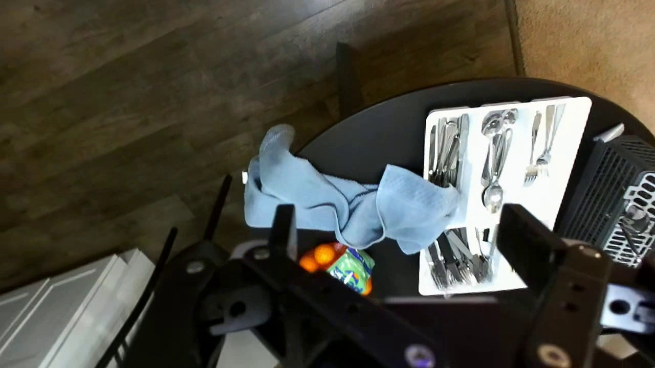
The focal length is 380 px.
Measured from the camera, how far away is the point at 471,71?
1.278m

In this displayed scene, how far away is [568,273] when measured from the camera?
10.2 centimetres

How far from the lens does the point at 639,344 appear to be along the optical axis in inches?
4.44

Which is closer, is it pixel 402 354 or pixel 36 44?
pixel 402 354

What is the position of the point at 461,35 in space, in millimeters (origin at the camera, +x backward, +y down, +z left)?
(-1220, -488, -428)

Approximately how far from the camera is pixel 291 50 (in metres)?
1.250

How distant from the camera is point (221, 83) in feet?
4.288

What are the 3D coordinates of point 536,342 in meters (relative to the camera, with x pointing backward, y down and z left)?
(-0.074, 0.031, -0.040)

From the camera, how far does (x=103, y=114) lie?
136.1cm

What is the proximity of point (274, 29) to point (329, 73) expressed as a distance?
9.04 inches

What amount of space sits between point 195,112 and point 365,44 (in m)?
0.649

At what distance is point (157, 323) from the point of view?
0.087 meters

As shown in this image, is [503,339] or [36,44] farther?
[36,44]

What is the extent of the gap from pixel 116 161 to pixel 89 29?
485 mm

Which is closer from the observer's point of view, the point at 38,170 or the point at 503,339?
the point at 503,339

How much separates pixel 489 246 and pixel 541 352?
1.965ft

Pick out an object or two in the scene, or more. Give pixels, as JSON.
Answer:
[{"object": "cutlery tray", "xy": [520, 143]}]

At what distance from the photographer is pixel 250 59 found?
126.4 cm
